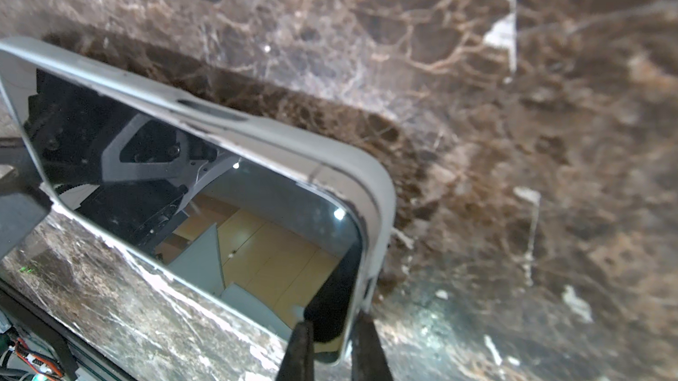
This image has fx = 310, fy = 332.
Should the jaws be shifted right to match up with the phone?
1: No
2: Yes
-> 1
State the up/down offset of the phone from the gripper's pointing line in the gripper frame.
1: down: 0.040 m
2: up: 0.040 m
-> 2
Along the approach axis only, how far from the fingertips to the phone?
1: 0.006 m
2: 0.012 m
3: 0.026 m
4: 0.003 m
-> 3
